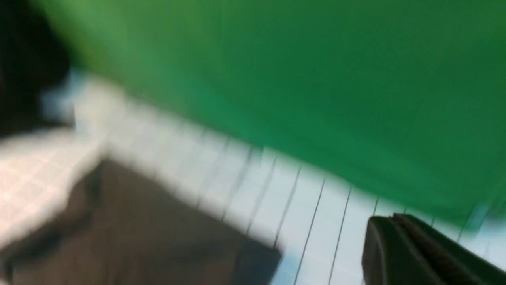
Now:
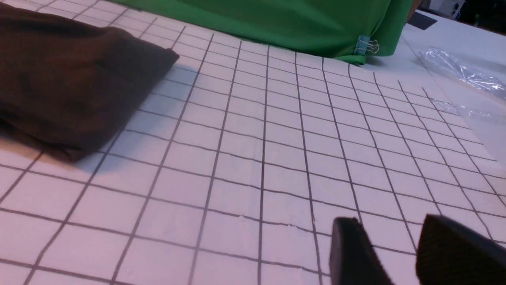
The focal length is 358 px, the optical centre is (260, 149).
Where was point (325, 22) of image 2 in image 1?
[439, 188]
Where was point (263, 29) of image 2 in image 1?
[371, 181]
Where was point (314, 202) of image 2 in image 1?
out of view
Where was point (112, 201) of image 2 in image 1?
out of view
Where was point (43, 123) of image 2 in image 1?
out of view
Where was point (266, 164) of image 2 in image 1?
out of view
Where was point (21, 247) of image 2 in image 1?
out of view
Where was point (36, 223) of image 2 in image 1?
out of view
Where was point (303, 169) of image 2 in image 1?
out of view
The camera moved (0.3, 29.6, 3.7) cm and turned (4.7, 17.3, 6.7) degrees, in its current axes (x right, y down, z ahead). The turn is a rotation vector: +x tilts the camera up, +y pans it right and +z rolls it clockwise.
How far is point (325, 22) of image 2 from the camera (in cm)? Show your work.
Same point in image 1: (439, 188)
Lens distortion: small
Without the rotation = (439, 188) rotated by (-4.7, -17.3, -6.7) degrees = (324, 200)
Parallax in y = 200 - 22 = 178 px
Pixels from centre = 200 - 149 = 51 px
Depth = (focal length * move down - pixels from centre * move ahead) / parallax = (358 * 29.6 - 51 * 3.7) / 178 = (10596.8 - 188.7) / 178 = 10408.1 / 178 = 58.5 cm
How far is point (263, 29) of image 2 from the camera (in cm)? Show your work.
Same point in image 1: (371, 181)
Lens distortion: small
Without the rotation = (371, 181) rotated by (-4.7, -17.3, -6.7) degrees = (265, 202)
Parallax in y = 202 - 29 = 173 px
Pixels from centre = 202 - 149 = 53 px
Depth = (focal length * move down - pixels from centre * move ahead) / parallax = (358 * 29.6 - 53 * 3.7) / 173 = (10596.8 - 196.1) / 173 = 10400.7 / 173 = 60.1 cm
